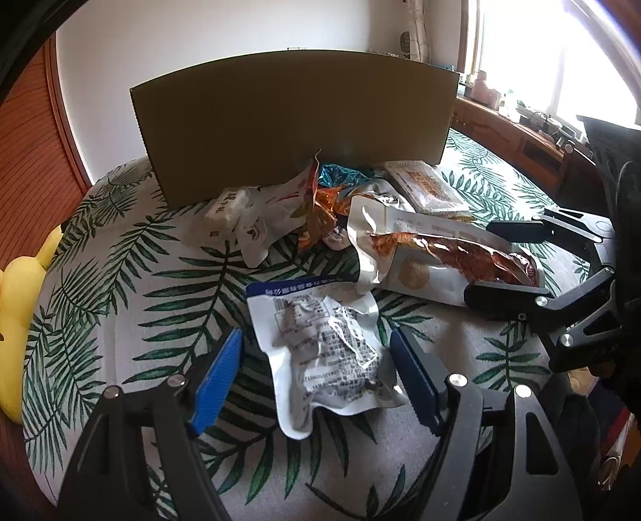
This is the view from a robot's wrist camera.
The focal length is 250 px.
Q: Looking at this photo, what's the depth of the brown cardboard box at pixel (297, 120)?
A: The brown cardboard box at pixel (297, 120) sits about 17.3cm away.
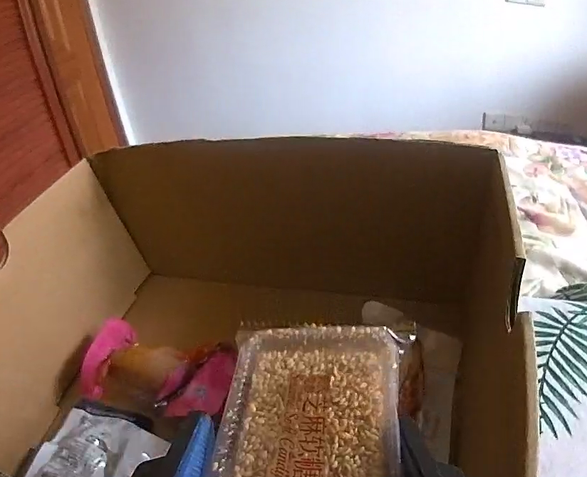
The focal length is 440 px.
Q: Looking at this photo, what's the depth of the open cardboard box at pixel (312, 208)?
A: The open cardboard box at pixel (312, 208) sits about 29.3cm away.
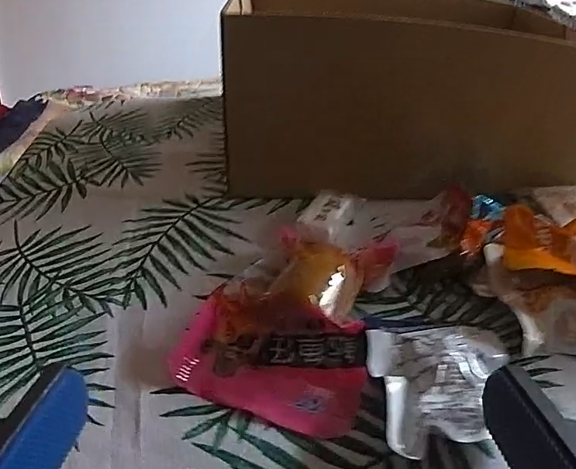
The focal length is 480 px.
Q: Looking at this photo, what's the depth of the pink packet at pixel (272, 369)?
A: The pink packet at pixel (272, 369) sits about 19.4cm away.
